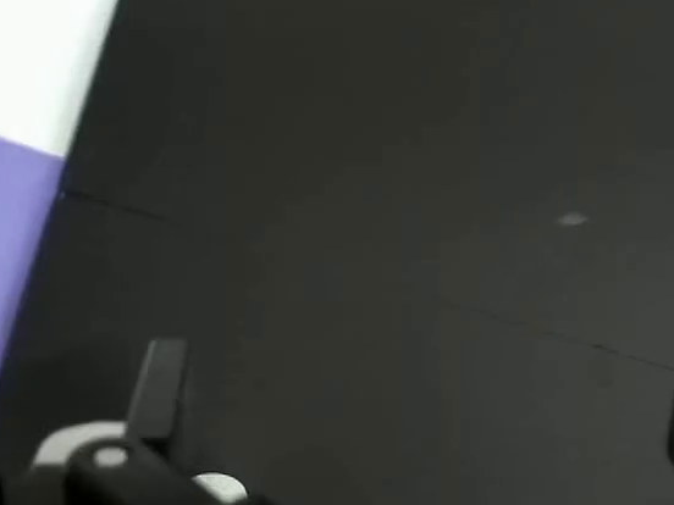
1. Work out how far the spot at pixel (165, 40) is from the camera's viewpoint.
511 millimeters
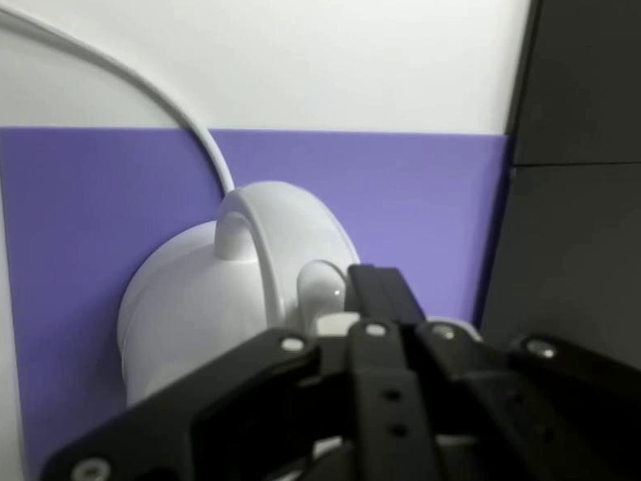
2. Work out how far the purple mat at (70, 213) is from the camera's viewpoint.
316 millimeters
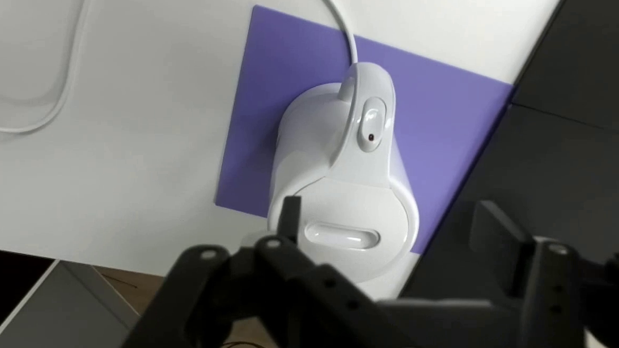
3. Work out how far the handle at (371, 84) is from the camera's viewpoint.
286 millimeters
